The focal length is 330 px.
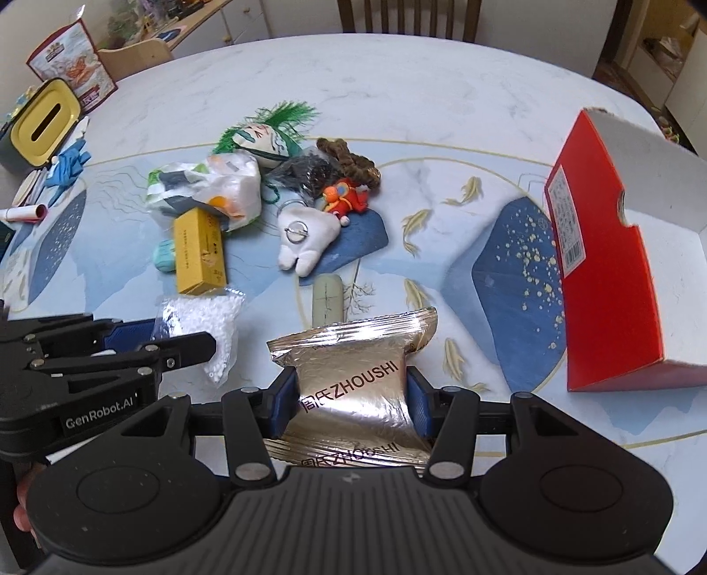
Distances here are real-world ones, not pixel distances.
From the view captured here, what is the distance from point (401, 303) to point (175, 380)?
197 millimetres

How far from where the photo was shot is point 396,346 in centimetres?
13.9

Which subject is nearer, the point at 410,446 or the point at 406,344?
the point at 410,446

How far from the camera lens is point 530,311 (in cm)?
24.1

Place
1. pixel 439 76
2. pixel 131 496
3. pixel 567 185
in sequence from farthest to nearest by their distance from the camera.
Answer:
pixel 439 76 > pixel 567 185 > pixel 131 496

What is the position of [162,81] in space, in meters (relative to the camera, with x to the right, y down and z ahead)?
(-0.362, -0.413, 0.464)

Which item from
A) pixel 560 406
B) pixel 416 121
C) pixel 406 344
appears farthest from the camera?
pixel 416 121

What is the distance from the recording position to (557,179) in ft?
0.820

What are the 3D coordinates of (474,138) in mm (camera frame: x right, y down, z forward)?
(138, -174, 318)

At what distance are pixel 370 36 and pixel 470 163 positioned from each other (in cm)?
34.5

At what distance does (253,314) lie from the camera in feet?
0.854

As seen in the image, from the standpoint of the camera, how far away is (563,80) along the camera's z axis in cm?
36.8

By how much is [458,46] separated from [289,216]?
43.8 cm

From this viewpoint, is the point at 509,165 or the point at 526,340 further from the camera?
the point at 509,165

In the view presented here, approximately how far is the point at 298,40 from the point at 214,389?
1.860ft

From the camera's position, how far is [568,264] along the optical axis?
236mm

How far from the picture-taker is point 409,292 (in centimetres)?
25.7

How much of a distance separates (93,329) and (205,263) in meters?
0.107

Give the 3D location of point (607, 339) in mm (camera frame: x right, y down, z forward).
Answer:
(171, 29, 169)

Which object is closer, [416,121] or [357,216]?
[357,216]

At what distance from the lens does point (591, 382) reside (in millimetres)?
179

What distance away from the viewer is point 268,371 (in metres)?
0.242

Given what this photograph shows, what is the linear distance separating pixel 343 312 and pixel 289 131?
23.4cm
